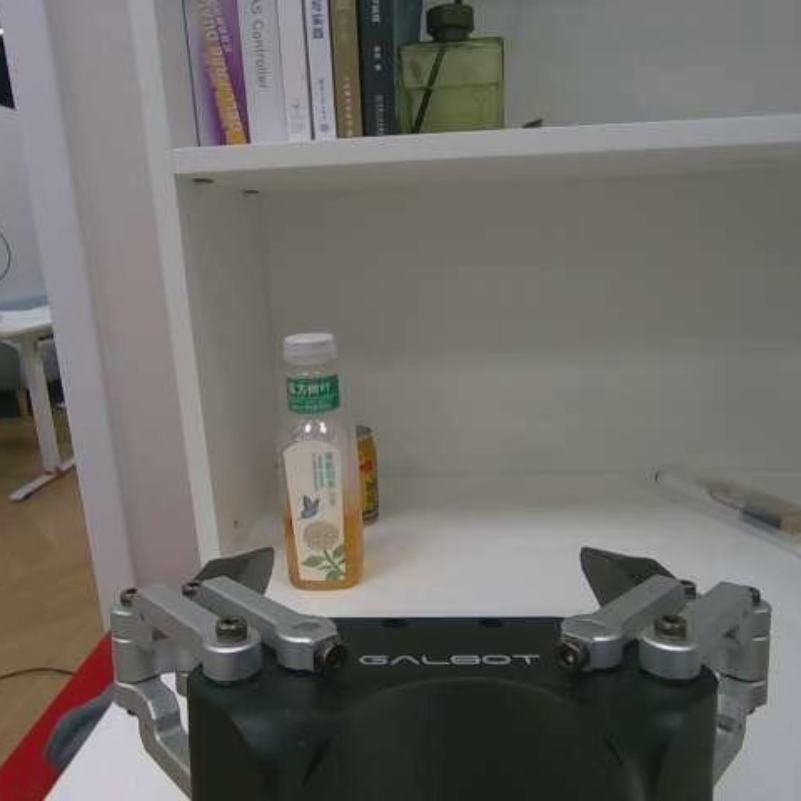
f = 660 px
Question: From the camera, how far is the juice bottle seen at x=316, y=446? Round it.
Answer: 20 in, roughly.

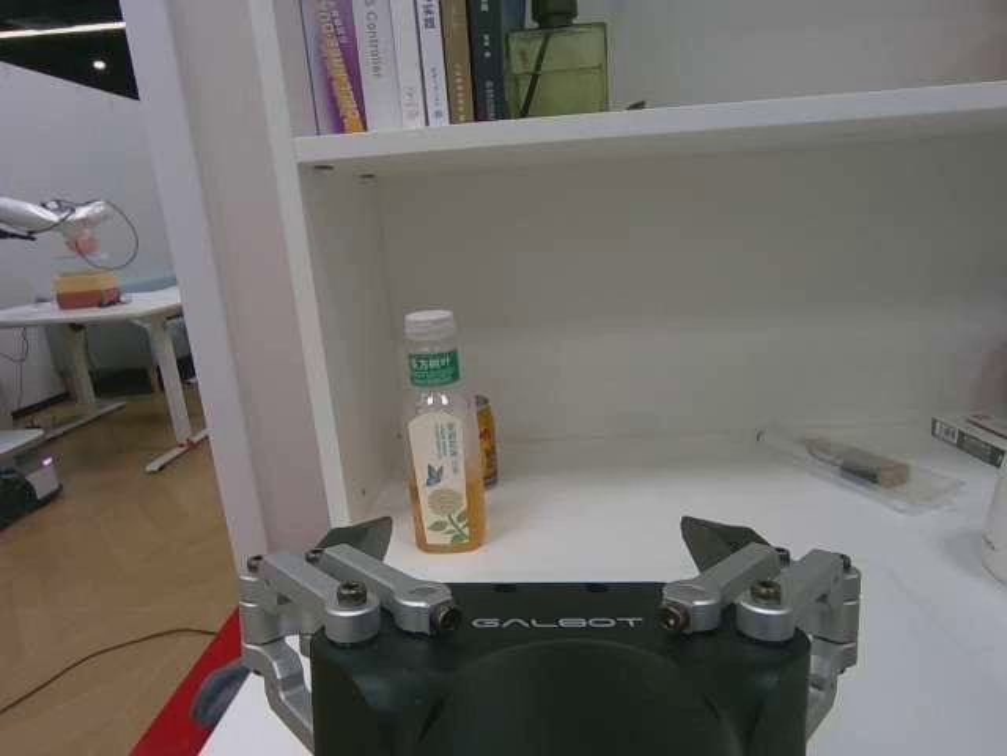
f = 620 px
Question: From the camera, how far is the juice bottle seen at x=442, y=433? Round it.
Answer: 20 in, roughly.

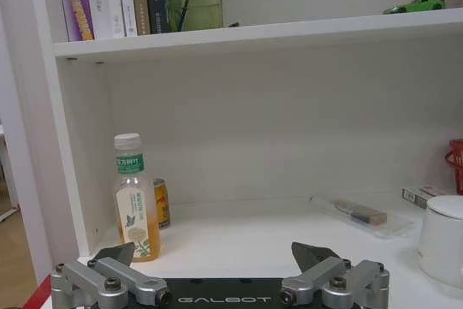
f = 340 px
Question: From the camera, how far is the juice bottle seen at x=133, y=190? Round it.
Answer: 20 in, roughly.

